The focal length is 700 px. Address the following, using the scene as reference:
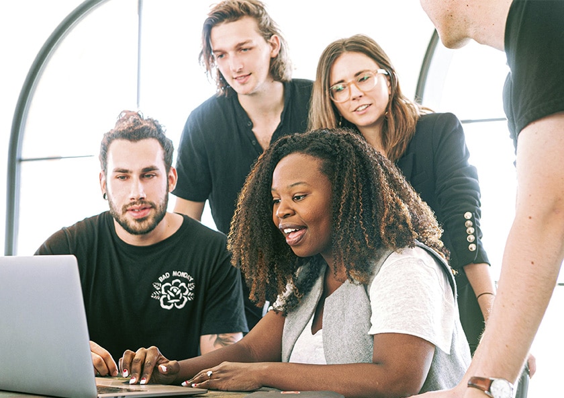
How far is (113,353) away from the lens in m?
2.16

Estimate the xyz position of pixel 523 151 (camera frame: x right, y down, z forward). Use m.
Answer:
(0.32, -0.06, 0.91)

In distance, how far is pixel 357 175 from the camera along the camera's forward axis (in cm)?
162

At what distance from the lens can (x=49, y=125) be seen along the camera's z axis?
593cm

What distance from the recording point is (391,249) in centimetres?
151

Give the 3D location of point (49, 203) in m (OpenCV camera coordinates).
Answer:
(-2.05, 0.04, 6.11)

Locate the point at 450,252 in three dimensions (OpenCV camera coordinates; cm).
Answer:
(51, 16, 209)

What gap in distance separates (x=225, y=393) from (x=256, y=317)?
104 centimetres

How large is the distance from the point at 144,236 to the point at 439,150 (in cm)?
98

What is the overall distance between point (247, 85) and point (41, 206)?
4.16m

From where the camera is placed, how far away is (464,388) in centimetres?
91

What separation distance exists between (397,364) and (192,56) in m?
4.99

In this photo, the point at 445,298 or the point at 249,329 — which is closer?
the point at 445,298

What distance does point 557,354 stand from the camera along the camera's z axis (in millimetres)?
4410

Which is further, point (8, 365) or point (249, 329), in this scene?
point (249, 329)

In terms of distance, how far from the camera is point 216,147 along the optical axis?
2.48 meters

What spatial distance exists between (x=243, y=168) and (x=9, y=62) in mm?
3614

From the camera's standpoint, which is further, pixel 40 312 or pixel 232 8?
pixel 232 8

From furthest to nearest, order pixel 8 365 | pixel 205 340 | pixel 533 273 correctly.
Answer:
pixel 205 340, pixel 8 365, pixel 533 273

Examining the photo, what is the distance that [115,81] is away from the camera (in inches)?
248

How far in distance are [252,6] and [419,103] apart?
1653 mm

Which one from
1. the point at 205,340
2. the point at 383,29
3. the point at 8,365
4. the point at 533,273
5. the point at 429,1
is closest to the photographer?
the point at 533,273

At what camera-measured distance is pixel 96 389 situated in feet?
3.84
